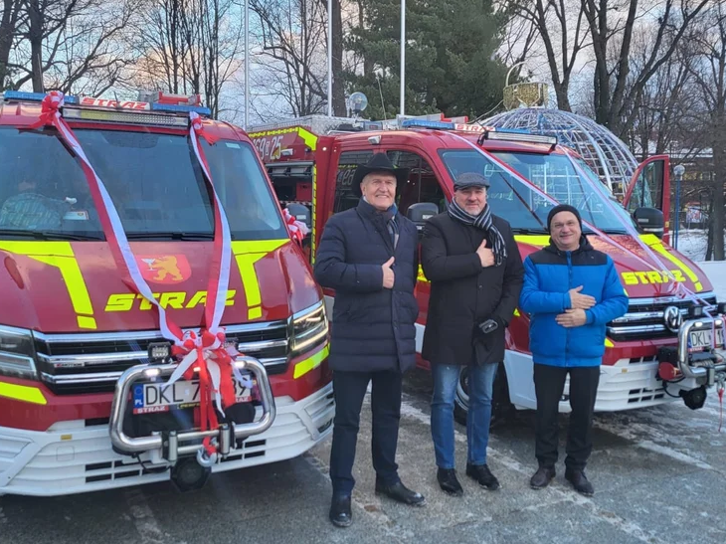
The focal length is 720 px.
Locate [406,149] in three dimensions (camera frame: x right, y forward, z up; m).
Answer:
(0.38, 6.33, 1.08)

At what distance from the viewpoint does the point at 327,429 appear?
13.6ft

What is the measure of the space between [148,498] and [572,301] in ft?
9.10

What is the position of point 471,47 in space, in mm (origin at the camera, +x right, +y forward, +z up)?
(3286, 21549, 6776)

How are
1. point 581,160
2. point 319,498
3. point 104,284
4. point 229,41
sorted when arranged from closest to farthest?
1. point 104,284
2. point 319,498
3. point 581,160
4. point 229,41

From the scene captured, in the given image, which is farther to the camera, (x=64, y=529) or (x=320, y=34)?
(x=320, y=34)

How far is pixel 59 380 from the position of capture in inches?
134

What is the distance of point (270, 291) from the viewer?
4.02 metres

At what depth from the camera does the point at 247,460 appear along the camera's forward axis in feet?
12.3

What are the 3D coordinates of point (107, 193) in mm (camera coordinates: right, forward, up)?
(-1526, 4352, 471)

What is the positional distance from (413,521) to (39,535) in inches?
78.5

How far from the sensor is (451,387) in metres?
4.41

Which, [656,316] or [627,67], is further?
[627,67]

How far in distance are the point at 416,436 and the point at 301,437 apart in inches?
68.6

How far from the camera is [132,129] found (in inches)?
190

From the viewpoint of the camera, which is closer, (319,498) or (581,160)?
(319,498)

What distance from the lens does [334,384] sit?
4.03m

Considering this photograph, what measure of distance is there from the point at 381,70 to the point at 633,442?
19.4m

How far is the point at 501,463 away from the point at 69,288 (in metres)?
3.01

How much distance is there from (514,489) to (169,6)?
28.3 metres

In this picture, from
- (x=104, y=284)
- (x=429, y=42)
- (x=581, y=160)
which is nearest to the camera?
(x=104, y=284)

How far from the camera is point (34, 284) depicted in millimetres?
3591

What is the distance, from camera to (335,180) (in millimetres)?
7364
